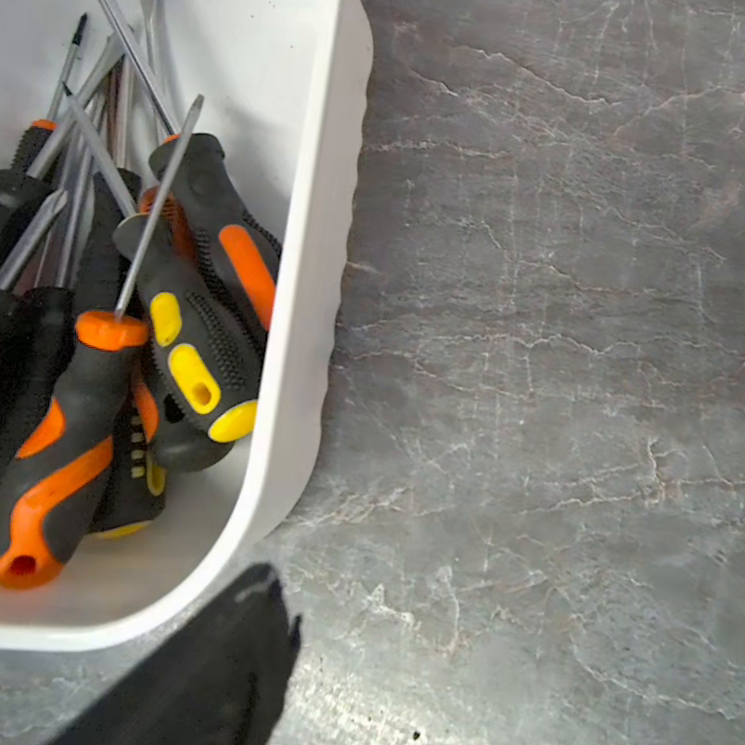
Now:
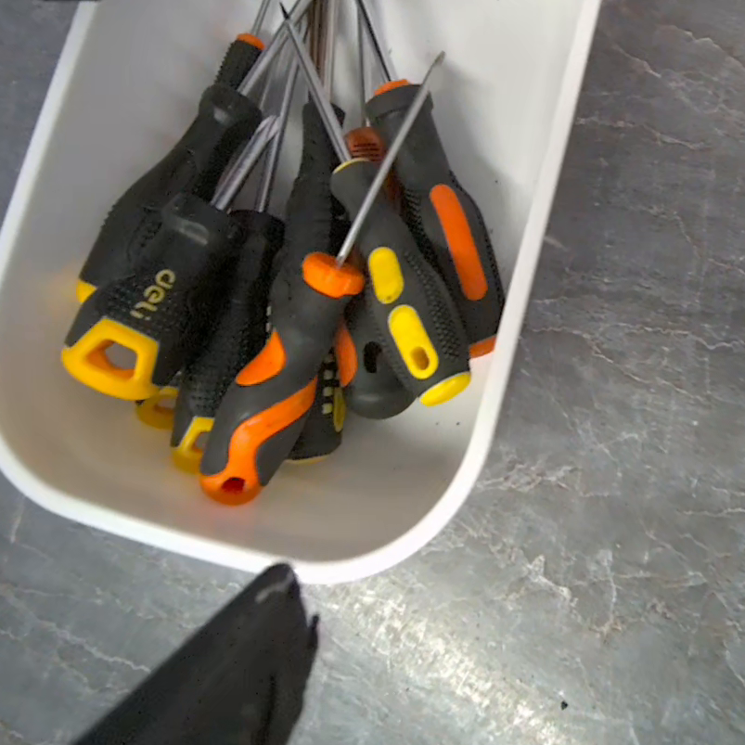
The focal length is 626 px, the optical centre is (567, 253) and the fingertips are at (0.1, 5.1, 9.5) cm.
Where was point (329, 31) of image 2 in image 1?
[123, 103]
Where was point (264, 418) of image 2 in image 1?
[46, 487]
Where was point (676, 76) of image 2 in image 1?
[473, 93]
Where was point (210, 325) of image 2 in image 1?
out of view
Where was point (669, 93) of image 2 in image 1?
[467, 109]
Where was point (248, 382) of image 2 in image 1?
[27, 453]
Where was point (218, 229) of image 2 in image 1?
out of view
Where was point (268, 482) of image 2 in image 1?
[70, 558]
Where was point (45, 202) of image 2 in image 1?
out of view
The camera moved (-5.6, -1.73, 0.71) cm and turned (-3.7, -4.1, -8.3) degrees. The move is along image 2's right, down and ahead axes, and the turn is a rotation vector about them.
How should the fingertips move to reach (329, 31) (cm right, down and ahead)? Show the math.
Same point in image 1: (123, 103)
Lens distortion: small
Corrected for the turn = (123, 103) rotated by (3.7, 4.1, 8.3) degrees = (207, 9)
Disparity in x = 207 - 329 = -122 px
Pixels from centre = 207 - 567 = -360 px
Depth = (focal length * move right - pixels from centre * move ahead) / disparity = (626 * (-5.6) - (-360) * 0.71) / (-122) = (-3505.6 - (-255.6)) / (-122) = -3250 / (-122) = 26.6 cm
Right of the camera: about -10.1 cm
Down from the camera: about -8.8 cm
Offset = (right, down, depth) - fingertips = (-10.1, -8.8, 26.6) - (0.1, 5.1, 9.5) = (-10.2, -13.9, 17.1) cm
If I closed now, would that point be between the fingertips? no
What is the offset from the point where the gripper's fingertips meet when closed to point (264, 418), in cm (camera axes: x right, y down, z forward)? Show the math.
Same point in image 1: (46, 487)
Lens distortion: small
Corrected for the turn = (46, 487) rotated by (3.7, 4.1, 8.3) degrees = (103, 362)
Disparity in x = 103 - 264 = -161 px
Pixels from centre = 103 - 567 = -464 px
Depth = (focal length * move right - pixels from centre * move ahead) / disparity = (626 * (-5.6) - (-464) * 0.71) / (-161) = (-3505.6 - (-329.44)) / (-161) = -3176.16 / (-161) = 19.7 cm
Right of the camera: about -9.6 cm
Down from the camera: about 4.9 cm
Offset = (right, down, depth) - fingertips = (-9.6, 4.9, 19.7) - (0.1, 5.1, 9.5) = (-9.7, -0.2, 10.2) cm
If I closed now, would that point be between the fingertips? no
